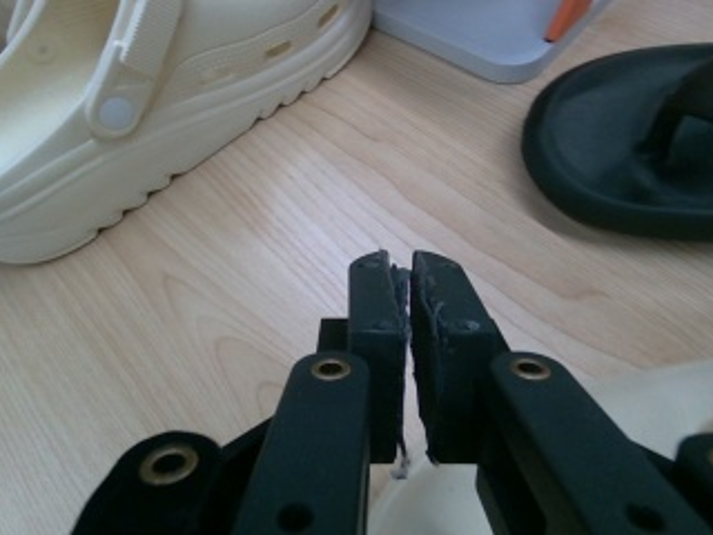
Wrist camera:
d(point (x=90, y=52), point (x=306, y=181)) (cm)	13.7
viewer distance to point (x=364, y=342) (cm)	7.9
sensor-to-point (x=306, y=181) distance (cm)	25.3
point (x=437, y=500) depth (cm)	16.5
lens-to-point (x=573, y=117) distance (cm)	22.4
